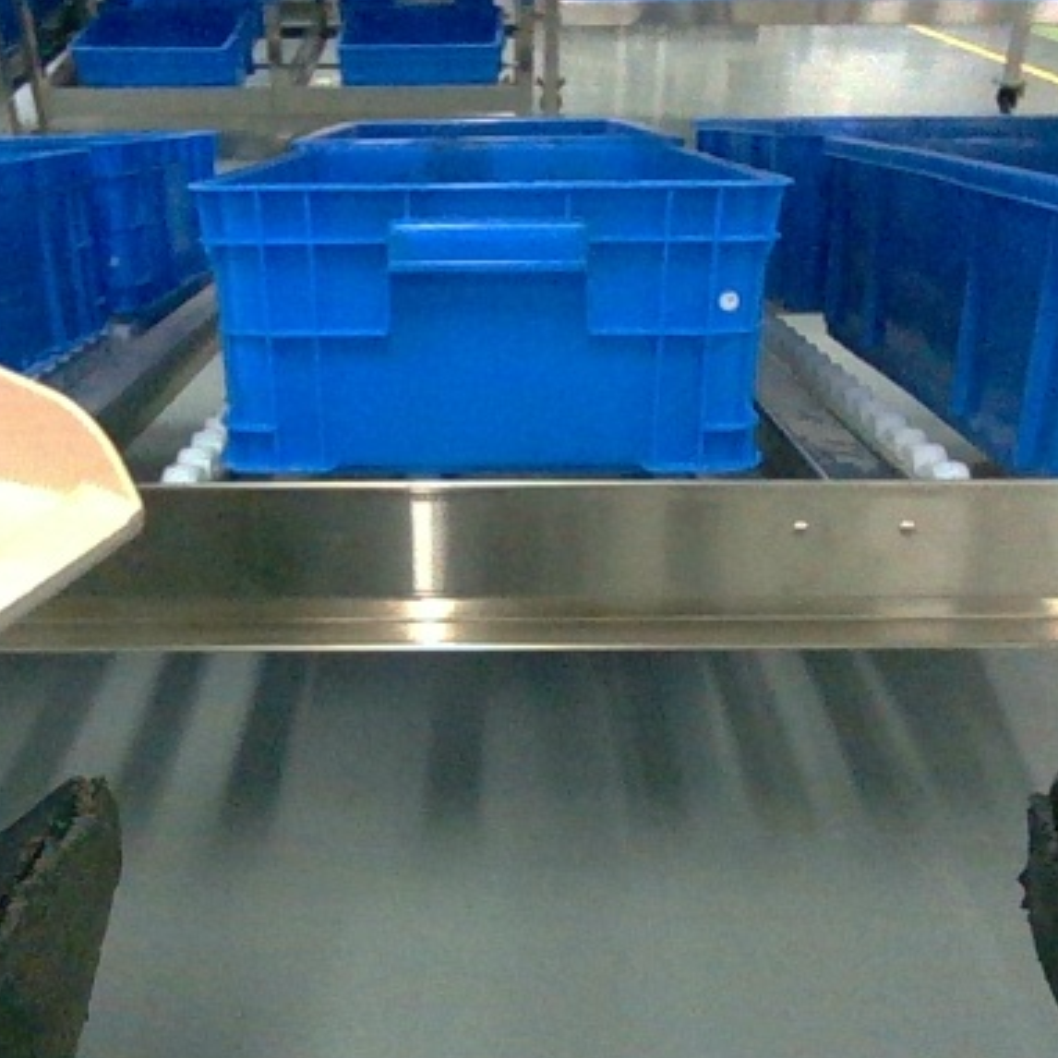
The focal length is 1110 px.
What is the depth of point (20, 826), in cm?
8.9
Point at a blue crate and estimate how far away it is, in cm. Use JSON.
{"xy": [447, 303], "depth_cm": 58.5}
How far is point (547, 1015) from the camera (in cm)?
74.2
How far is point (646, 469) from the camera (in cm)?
62.5
